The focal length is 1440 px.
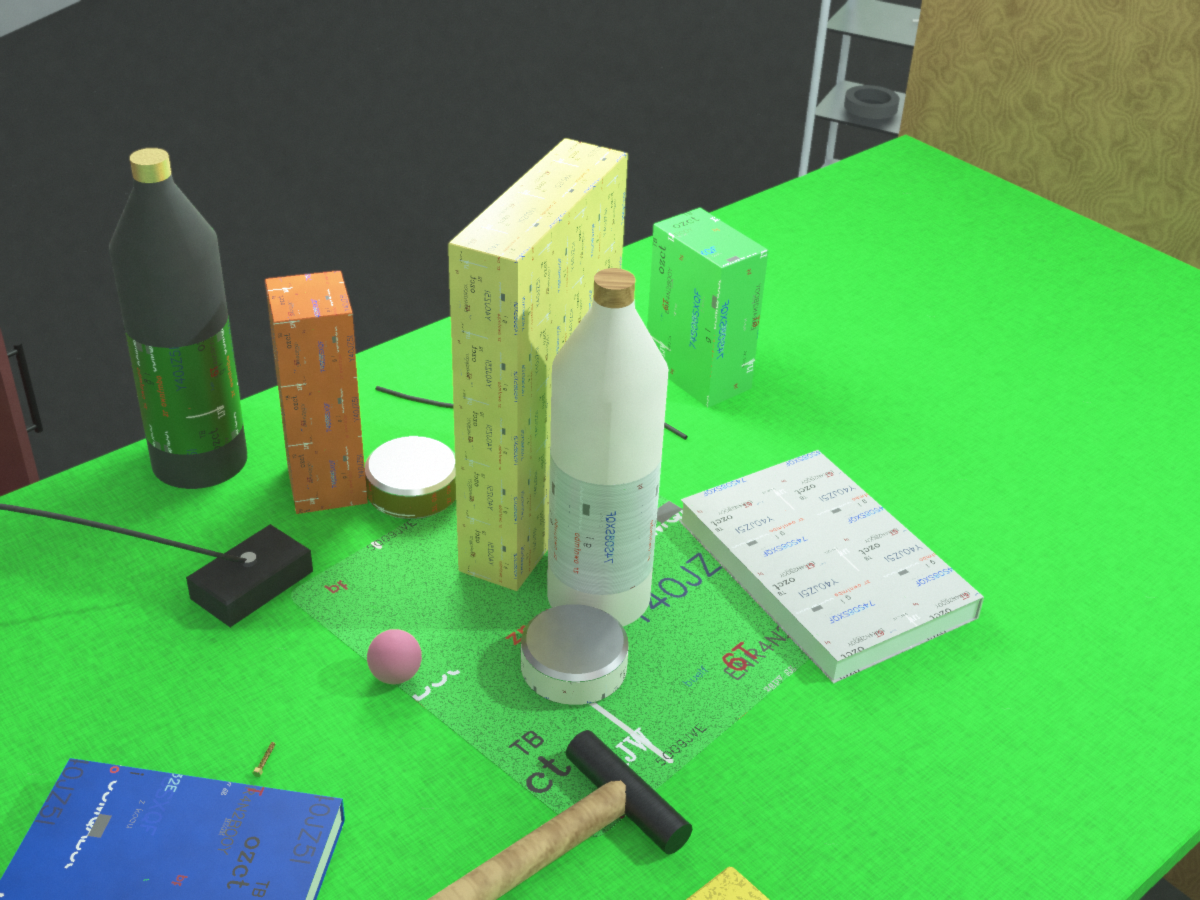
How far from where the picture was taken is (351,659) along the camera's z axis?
1.161 metres

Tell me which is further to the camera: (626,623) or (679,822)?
(626,623)

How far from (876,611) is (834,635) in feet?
0.158

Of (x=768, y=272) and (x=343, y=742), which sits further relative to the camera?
(x=768, y=272)

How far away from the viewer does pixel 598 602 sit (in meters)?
1.178

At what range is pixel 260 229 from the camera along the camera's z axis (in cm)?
355.2

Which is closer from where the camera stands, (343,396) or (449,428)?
(343,396)

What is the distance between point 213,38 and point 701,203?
175.6cm

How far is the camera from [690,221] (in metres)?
1.420

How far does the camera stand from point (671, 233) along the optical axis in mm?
1399

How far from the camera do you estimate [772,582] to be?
121.3 cm

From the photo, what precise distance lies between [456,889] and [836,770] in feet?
1.004

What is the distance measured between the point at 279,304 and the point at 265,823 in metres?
0.427

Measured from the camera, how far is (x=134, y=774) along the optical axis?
1.031 m

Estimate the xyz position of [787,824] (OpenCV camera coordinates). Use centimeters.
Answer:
(13.6, 27.2, 104.8)

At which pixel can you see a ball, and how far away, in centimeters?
(394, 656), 111.4 centimeters

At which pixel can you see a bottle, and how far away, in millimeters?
[606,455], 1085 millimeters

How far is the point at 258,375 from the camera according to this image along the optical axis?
3.061m

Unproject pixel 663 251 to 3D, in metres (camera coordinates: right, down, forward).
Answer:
(0.062, -0.195, 1.417)
